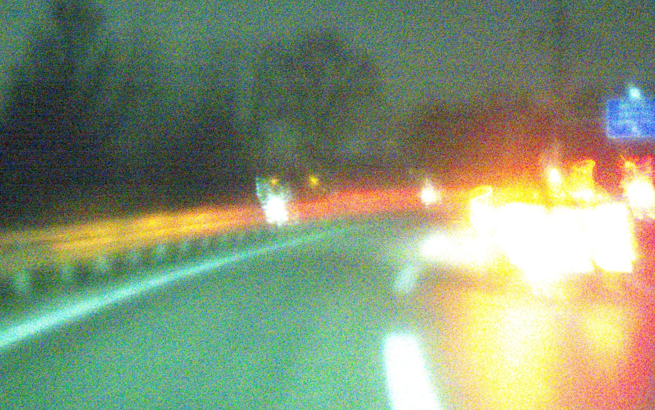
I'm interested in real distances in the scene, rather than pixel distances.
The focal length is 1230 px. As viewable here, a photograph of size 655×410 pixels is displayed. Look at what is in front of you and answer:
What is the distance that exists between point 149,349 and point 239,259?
45.6 feet

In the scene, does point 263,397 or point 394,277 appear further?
point 394,277

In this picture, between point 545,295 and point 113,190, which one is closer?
point 545,295

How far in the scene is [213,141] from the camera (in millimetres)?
43335

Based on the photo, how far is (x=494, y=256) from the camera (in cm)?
1654

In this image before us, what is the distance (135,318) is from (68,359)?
290cm

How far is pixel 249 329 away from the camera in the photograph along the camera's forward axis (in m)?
13.2

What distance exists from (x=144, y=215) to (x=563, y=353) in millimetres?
24747

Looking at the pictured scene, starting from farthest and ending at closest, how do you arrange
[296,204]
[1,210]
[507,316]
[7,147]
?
[296,204] → [1,210] → [7,147] → [507,316]

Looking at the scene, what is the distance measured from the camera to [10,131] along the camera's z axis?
29427mm

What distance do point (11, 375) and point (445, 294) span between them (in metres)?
9.20

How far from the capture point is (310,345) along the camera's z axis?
463 inches

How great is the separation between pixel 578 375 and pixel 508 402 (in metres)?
1.31

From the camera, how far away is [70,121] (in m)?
36.1

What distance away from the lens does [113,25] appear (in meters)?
41.0

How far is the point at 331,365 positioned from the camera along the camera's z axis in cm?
1066

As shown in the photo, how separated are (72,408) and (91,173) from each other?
23440 millimetres

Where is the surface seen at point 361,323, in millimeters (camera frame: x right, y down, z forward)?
(388, 1355, 14128)

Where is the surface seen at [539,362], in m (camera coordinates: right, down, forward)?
(1.89, 1.40, 10.94)

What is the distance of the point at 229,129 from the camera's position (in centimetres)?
4279

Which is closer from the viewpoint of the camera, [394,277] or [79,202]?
[394,277]

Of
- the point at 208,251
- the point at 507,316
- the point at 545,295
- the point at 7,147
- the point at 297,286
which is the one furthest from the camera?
the point at 7,147

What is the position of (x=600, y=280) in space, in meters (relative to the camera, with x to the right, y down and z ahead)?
(3.67, 1.00, 16.46)
